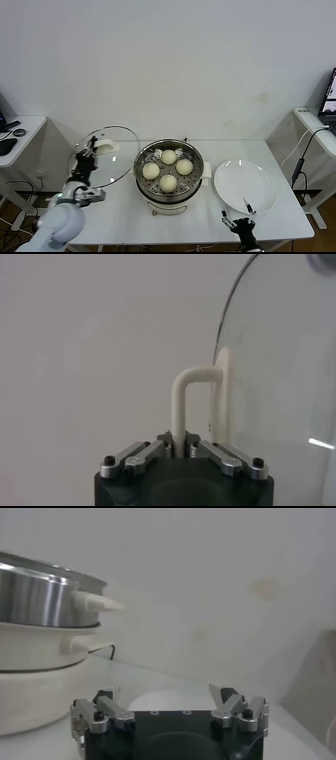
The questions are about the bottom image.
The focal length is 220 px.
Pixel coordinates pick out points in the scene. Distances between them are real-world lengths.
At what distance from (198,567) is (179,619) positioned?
0.158 m

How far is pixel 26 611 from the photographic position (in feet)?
0.792

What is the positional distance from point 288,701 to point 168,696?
1.366ft

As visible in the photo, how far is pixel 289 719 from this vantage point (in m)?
0.607

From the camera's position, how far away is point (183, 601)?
25.67 inches

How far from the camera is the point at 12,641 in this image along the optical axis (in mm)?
239

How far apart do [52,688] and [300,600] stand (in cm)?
66.6

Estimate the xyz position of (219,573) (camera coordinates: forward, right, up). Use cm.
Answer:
(64.4, 14.5, 17.2)

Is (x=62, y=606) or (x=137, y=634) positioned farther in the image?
(x=137, y=634)

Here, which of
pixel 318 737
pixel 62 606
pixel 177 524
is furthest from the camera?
pixel 177 524

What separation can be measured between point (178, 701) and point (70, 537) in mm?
561

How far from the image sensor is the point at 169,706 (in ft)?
1.522

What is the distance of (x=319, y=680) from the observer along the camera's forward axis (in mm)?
684

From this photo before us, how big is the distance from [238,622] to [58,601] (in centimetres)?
51.9

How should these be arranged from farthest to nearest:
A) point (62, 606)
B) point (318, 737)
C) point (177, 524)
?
point (177, 524) > point (318, 737) > point (62, 606)

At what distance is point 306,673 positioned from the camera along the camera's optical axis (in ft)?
2.240

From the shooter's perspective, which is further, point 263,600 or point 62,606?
point 263,600

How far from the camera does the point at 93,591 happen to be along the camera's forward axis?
0.318 metres

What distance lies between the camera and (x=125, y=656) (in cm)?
66.8

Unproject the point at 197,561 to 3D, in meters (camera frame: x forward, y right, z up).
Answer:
(0.641, 0.083, 0.205)

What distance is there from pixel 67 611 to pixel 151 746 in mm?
213

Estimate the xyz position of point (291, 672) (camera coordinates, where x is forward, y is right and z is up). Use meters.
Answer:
(0.682, 0.365, -0.113)
